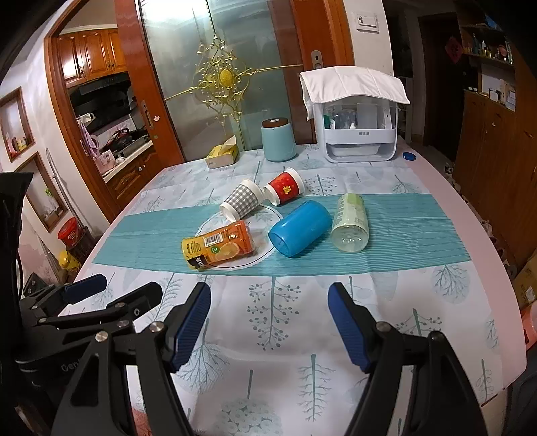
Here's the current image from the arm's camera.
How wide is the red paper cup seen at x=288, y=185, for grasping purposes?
~61 mm
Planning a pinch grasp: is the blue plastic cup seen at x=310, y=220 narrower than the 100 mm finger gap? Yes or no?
Yes
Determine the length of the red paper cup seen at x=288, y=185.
~92 mm
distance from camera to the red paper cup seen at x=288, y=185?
~465 mm
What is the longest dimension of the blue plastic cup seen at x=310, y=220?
~116 mm
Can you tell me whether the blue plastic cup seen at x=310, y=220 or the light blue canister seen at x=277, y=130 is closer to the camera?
The blue plastic cup
